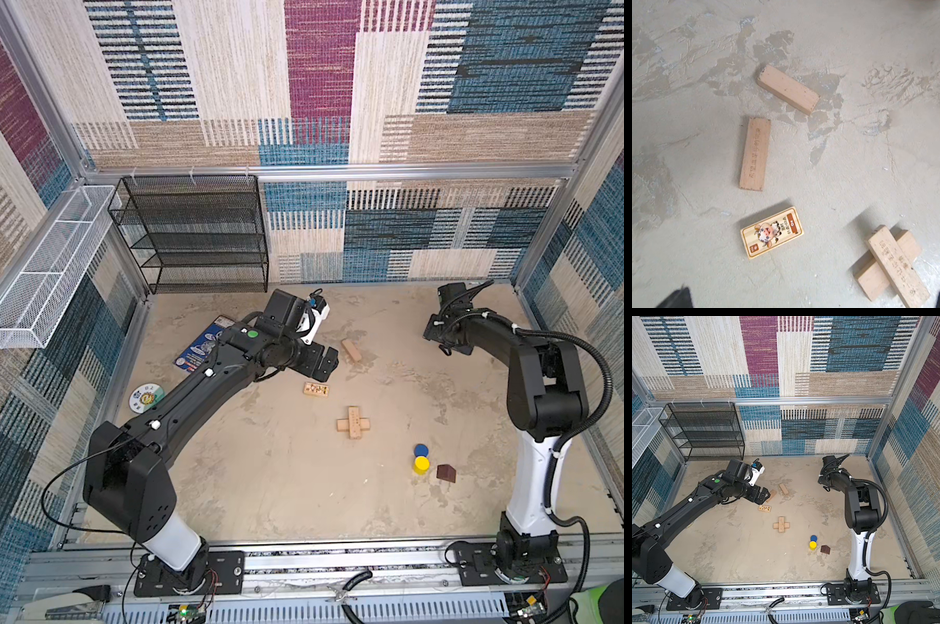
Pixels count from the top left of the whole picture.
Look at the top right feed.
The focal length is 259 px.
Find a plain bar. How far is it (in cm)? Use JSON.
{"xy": [787, 94], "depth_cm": 30.8}
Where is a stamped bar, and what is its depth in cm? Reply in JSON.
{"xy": [754, 153], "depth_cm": 28.3}
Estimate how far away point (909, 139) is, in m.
0.332
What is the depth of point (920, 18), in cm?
38.9
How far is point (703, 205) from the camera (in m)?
0.275
